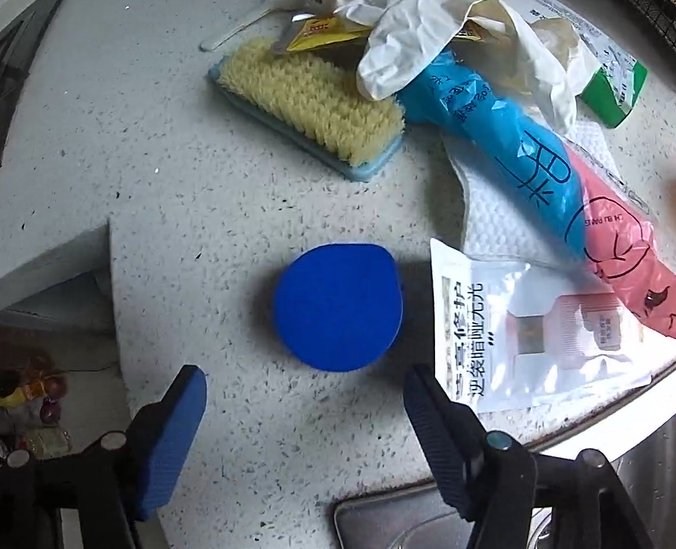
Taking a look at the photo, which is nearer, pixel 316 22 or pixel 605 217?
pixel 605 217

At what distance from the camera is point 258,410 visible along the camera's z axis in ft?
0.45

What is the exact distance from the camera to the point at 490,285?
0.14 meters

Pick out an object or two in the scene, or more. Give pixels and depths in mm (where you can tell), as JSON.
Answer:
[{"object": "sink", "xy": [661, 531]}, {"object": "worktop", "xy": [199, 185], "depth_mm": 162}, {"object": "blue-and-pink bag", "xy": [557, 185], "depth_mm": 121}, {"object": "white printed sachet", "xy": [528, 329], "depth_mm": 138}, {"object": "blue round lid", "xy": [338, 307], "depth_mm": 115}, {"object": "crumpled white glove", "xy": [424, 23], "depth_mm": 119}]

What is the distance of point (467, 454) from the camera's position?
2.69 inches

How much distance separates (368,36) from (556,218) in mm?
110

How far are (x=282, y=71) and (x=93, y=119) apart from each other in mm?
148

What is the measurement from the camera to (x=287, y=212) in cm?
15.6

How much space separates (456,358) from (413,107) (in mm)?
107

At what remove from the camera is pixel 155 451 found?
66 millimetres

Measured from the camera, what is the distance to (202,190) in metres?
0.16

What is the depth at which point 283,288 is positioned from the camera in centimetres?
11.8

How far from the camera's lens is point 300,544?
0.12m

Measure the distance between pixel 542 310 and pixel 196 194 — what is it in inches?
6.85

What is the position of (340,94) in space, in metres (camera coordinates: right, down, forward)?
(0.002, -0.077, 0.137)

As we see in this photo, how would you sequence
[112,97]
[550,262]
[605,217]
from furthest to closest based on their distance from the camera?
[112,97] → [550,262] → [605,217]

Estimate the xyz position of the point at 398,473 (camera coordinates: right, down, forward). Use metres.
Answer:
(0.027, 0.083, 0.129)

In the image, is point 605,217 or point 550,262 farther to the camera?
point 550,262
